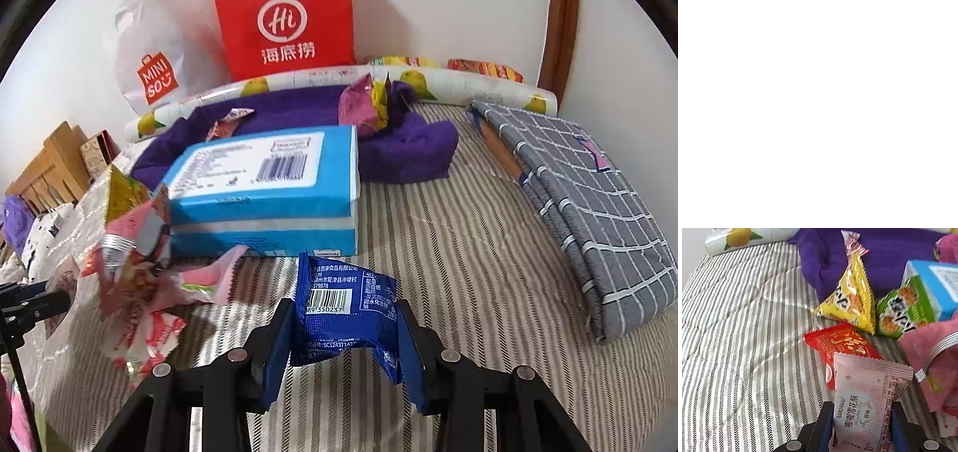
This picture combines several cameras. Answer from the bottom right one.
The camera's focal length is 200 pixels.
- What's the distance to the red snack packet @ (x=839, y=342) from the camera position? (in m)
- About 0.180 metres.
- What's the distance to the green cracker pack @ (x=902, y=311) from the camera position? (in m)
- About 0.178 metres.
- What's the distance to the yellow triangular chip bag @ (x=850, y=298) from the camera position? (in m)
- About 0.175 metres.
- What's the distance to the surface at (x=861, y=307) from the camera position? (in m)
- About 0.171 metres.
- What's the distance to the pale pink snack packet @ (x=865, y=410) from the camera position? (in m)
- About 0.101 metres.
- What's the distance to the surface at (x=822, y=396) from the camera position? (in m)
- About 0.171 metres.
